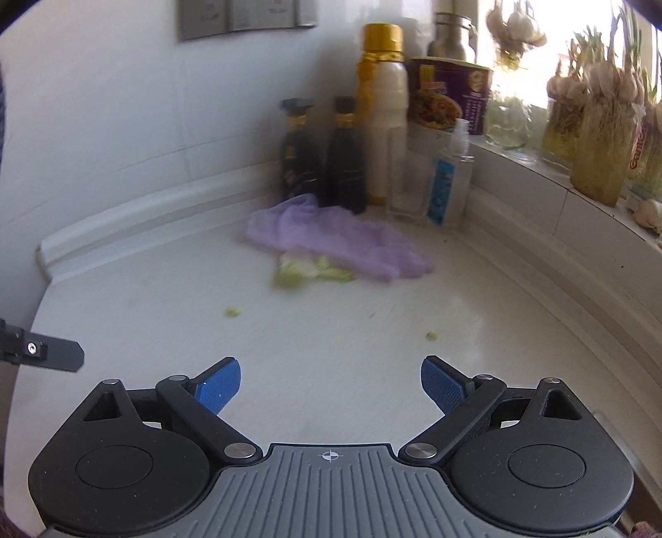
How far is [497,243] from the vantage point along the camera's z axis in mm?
319

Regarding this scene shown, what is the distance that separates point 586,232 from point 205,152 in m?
0.45

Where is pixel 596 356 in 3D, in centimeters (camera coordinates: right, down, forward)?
(24.6, 6.2, 21.0)

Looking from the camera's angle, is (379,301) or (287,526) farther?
(379,301)

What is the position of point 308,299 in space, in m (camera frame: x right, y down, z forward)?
(-0.024, 0.008, 0.275)

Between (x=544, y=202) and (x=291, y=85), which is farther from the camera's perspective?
(x=291, y=85)

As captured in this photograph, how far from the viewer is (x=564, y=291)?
9.86 inches

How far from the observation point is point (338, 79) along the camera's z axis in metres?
0.36

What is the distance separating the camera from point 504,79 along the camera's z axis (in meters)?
0.28

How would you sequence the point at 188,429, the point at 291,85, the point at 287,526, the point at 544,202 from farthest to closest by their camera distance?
the point at 291,85 > the point at 544,202 > the point at 188,429 > the point at 287,526

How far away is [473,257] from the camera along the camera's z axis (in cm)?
32.6

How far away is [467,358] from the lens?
0.732ft

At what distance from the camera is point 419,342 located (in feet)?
0.78

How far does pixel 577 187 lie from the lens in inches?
8.88

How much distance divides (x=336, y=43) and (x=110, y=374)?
1.530ft

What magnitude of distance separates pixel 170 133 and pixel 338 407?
36.3cm

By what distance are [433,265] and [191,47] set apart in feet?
1.26

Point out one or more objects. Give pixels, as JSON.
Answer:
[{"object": "jar", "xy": [600, 137]}]
